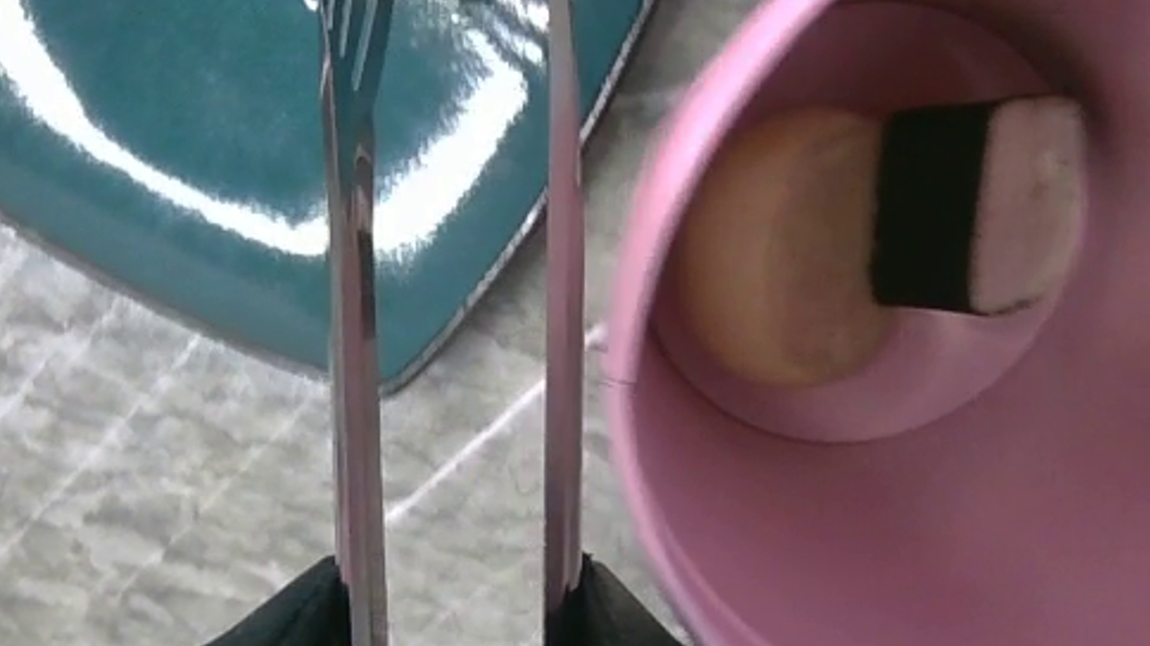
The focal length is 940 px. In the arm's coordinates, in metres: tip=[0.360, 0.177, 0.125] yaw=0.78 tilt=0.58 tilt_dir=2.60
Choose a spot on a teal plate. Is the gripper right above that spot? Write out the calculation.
Teal plate: pixel (98, 65)
Going straight down, the gripper lands at: (543, 406)
Error right in the image ≈ -0.109 m
Error up in the image ≈ 0.086 m
Image right, in the arm's axes = (cos(yaw), sin(yaw)) = (cos(0.78), sin(0.78)) = (0.711, 0.703)
Image up, in the arm's axes = (-sin(yaw), cos(yaw)) = (-0.703, 0.711)
Move = error right * image right + error up * image up = -0.109 * (0.711, 0.703) + 0.086 * (-0.703, 0.711) = (-0.138, -0.015) m
Goal = tip + move = (0.360, 0.177) + (-0.138, -0.015) = (0.222, 0.162) m
Length of the move = sqrt((-0.138)^2 + (-0.015)^2) = 0.139 m
Lined up (within 0.02 m)? 0.139 >= 0.02, so no
